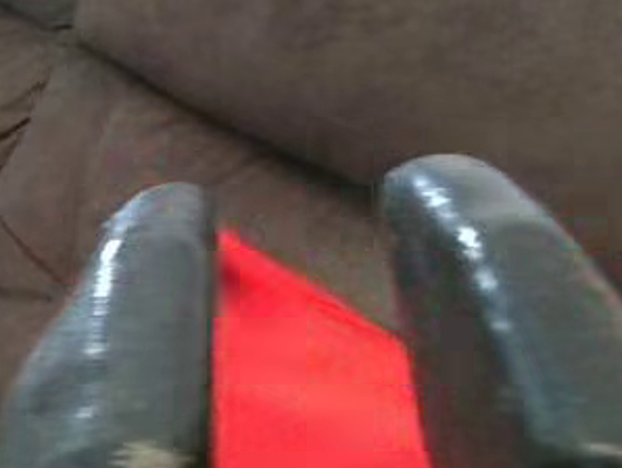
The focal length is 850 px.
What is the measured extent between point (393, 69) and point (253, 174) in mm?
133

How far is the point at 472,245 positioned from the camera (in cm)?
7.7

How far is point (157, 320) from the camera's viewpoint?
0.068m

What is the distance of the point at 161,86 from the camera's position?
2.158ft

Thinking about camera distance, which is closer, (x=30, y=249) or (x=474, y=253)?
(x=474, y=253)

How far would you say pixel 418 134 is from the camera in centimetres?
53.6

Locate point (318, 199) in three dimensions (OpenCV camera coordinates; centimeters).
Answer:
(0.3, -2.4, 58.9)

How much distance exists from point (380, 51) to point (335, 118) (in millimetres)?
54

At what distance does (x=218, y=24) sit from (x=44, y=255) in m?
0.248

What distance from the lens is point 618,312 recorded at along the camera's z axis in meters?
0.072

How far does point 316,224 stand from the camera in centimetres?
58.6

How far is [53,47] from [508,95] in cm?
42.7

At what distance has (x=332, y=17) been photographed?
552 mm

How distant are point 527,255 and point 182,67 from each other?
1.917 feet

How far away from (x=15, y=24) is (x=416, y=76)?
0.424m

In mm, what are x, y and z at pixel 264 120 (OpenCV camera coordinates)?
(-34, -82, 600)

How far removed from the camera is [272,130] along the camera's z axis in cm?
59.9

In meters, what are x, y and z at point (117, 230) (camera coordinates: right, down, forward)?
(-0.020, 0.000, 0.084)

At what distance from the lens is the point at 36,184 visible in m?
0.710
